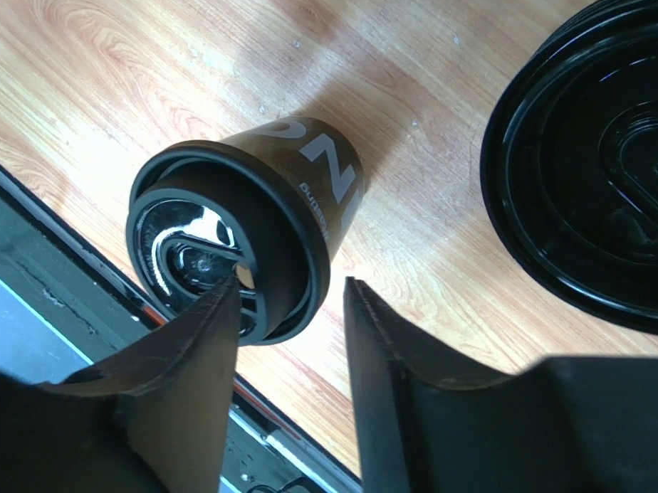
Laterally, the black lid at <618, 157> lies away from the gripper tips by 9.3 cm to the right.
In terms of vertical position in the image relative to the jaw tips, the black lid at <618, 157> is further up.
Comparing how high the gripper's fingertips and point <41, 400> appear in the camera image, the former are higher.
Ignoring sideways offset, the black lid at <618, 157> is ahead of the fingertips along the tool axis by 1.7 cm.
